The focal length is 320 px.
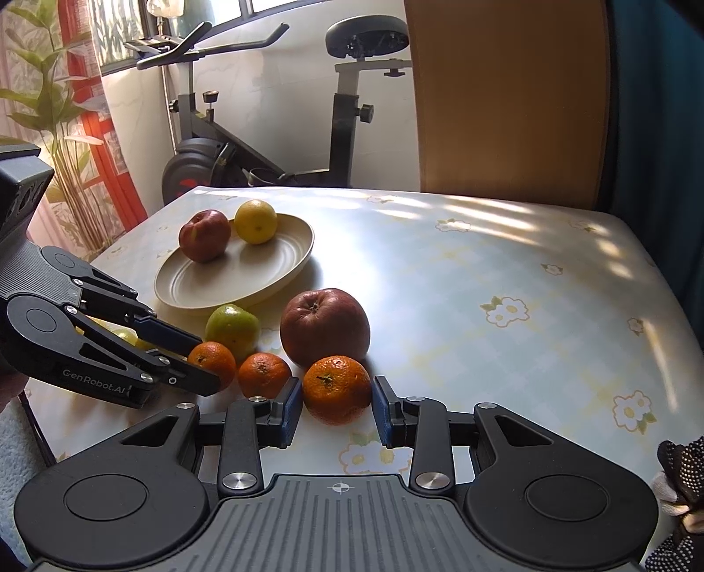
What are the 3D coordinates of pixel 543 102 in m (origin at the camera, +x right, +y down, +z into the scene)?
(0.307, -0.305, 0.344)

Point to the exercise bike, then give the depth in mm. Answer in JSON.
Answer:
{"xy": [342, 139], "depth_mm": 822}

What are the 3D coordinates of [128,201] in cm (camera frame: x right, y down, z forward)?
(-65.2, -33.3, 84.0)

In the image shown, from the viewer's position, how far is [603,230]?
34.9 centimetres

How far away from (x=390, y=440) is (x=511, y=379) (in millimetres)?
163

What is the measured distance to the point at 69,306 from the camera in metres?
0.141

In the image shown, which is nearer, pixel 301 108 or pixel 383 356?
pixel 383 356

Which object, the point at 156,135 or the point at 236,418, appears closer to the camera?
the point at 236,418

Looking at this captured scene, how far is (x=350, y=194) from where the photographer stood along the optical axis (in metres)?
0.515

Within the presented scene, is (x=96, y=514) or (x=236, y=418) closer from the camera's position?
(x=96, y=514)

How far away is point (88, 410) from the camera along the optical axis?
0.242m

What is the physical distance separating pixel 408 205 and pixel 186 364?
38.1 cm

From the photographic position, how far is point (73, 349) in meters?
0.116

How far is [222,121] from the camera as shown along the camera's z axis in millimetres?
1190

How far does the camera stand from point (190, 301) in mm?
340

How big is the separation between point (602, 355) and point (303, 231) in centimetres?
34.4

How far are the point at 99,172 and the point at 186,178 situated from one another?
0.397 m

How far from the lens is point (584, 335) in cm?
22.8
